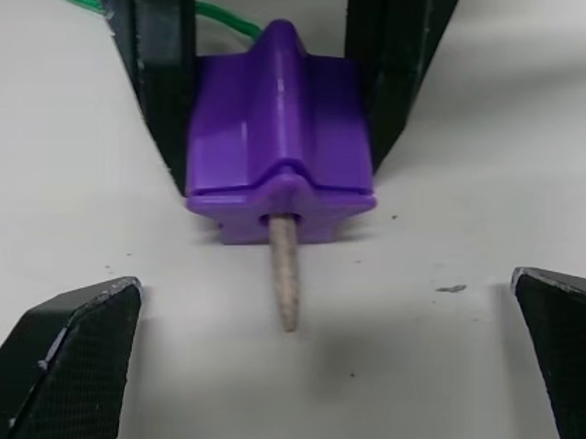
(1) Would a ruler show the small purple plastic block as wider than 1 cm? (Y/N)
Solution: Y
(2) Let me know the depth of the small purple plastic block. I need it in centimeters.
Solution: 8.7 cm
